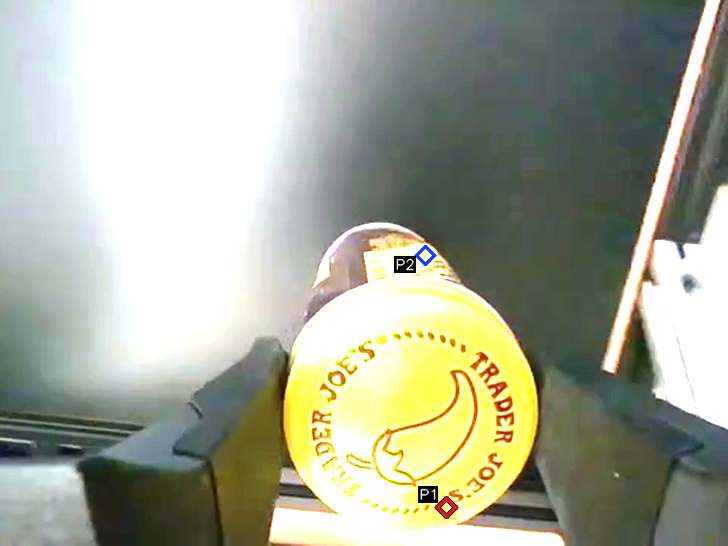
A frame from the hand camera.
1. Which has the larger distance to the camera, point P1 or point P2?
Point P2.
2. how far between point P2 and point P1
About 5.4 centimetres.
